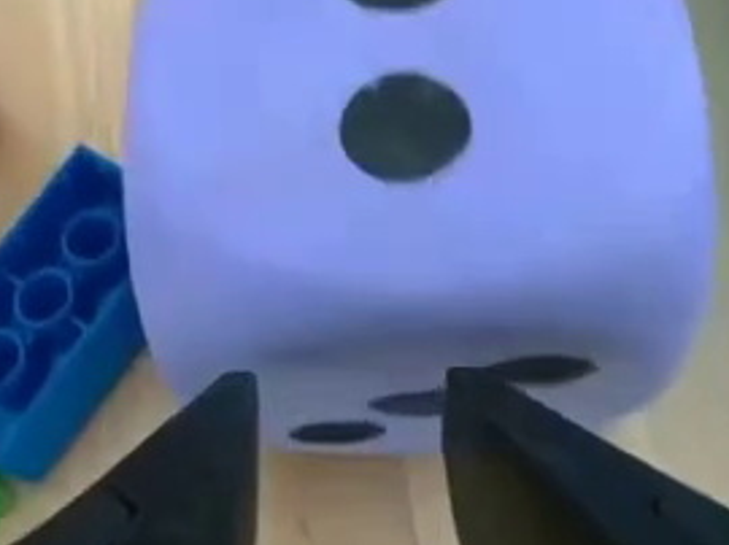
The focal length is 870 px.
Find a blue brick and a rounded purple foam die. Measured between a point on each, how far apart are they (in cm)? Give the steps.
Blue brick: at (9, 370), depth ≈ 18.0 cm
Rounded purple foam die: at (417, 209), depth ≈ 10.6 cm
Offset across the image ≈ 7.7 cm
Depth offset = 18.0 − 10.6 = 7.4 cm
Total distance = √(offset across the image² + depth offset²) = √(7.7² + 7.4²) = 10.7 cm
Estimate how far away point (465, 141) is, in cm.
10.8
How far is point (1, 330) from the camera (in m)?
0.178
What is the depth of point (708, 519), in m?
0.065
